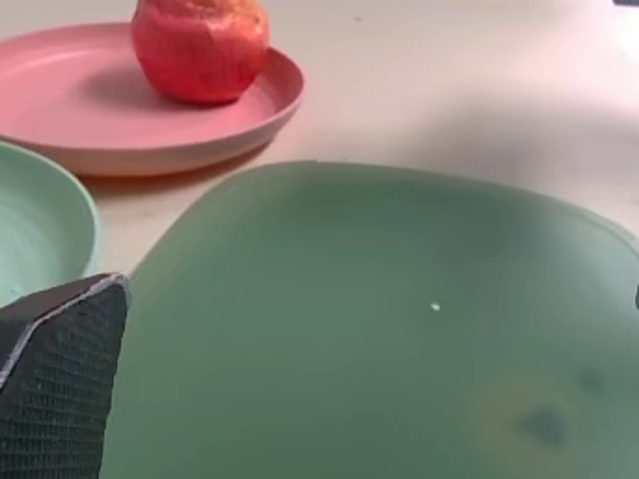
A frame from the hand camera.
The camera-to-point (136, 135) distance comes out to 38.1 cm.
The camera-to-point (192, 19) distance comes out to 38.8 cm.
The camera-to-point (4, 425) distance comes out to 6.4 cm.
